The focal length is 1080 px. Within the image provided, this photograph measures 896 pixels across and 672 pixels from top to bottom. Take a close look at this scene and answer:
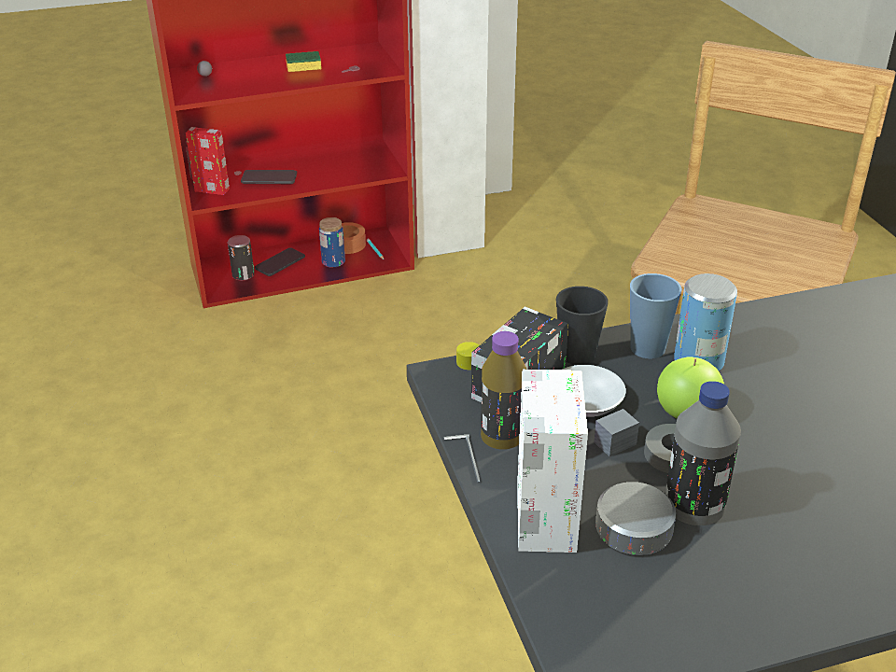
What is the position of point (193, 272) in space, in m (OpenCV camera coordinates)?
(-0.762, -0.192, 3.248)

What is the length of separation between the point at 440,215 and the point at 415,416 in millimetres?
786

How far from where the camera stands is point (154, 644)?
216.1 cm

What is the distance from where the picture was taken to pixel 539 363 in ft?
4.472

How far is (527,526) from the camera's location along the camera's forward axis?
115.4 cm

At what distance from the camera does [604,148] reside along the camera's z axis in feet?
12.926

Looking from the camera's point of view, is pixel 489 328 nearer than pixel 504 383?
No

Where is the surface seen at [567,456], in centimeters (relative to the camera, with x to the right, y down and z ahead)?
(12.0, 12.2, 109.3)

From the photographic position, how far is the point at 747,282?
93.62 inches

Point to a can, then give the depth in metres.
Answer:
(706,318), 1.369 metres

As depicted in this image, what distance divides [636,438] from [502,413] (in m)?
0.169

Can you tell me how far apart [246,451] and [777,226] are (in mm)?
1381

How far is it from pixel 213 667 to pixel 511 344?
1209 millimetres

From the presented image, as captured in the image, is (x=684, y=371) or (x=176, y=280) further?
(x=176, y=280)

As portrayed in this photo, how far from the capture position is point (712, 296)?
1.358 m

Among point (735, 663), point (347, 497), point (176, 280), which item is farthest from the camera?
point (176, 280)

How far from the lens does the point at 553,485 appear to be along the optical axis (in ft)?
3.666

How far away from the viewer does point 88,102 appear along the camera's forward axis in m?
4.298
